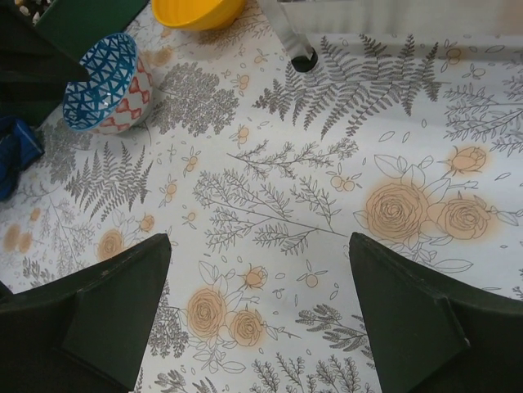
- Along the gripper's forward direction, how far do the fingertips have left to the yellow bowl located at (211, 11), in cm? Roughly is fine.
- 25 centimeters
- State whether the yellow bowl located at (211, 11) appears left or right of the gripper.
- left
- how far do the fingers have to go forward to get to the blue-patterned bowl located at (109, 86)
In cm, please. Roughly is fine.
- 28 centimeters
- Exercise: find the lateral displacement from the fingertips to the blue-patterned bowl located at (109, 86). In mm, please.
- left: 186 millimeters
